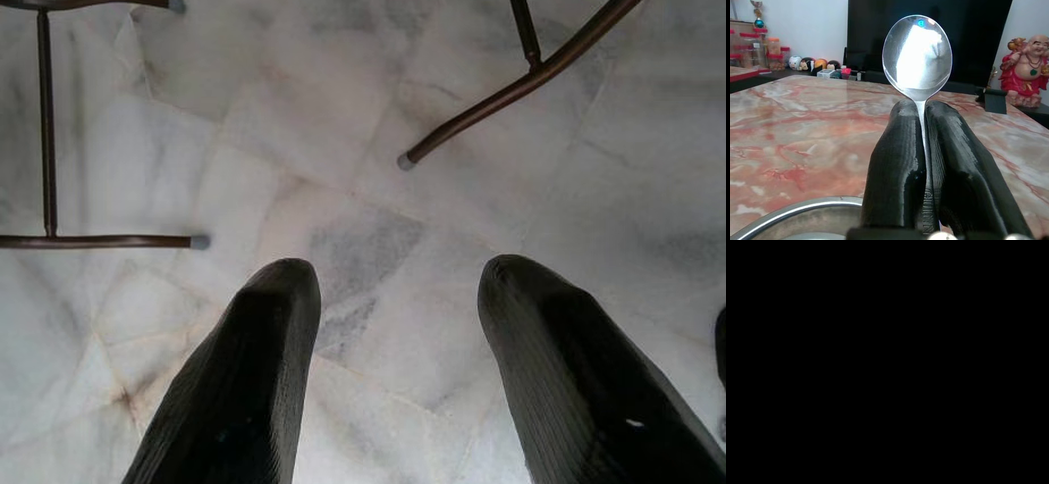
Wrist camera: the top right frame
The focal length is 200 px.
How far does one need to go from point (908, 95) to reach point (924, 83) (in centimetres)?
1.2

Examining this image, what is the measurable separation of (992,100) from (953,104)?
12.3cm

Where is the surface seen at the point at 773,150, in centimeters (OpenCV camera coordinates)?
(-18.9, 5.6, 33.0)

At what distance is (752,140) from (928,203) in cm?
37.8

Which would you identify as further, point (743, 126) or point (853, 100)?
point (853, 100)

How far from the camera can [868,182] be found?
0.066 metres

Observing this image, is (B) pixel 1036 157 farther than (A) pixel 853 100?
No

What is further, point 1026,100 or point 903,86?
point 1026,100

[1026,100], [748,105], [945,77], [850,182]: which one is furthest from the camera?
[1026,100]

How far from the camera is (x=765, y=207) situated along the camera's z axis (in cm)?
22.6

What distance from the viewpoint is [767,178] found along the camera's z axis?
27.0 centimetres

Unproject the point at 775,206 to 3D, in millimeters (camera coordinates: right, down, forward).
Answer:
(-129, 103, 229)

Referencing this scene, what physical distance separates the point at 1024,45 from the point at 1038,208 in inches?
56.22

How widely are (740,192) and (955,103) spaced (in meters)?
0.608

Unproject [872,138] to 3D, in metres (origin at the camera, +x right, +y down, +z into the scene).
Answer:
(-0.033, 0.044, 0.395)

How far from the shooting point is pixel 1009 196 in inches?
2.47

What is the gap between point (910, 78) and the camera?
117mm

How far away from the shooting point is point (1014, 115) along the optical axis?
0.623m

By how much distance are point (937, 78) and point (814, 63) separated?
1699mm

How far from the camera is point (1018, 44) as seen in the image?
135.5 cm

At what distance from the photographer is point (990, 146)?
408mm

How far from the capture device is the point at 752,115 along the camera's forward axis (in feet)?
1.477

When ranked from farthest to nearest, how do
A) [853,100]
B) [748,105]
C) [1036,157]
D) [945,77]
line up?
[853,100] → [748,105] → [1036,157] → [945,77]
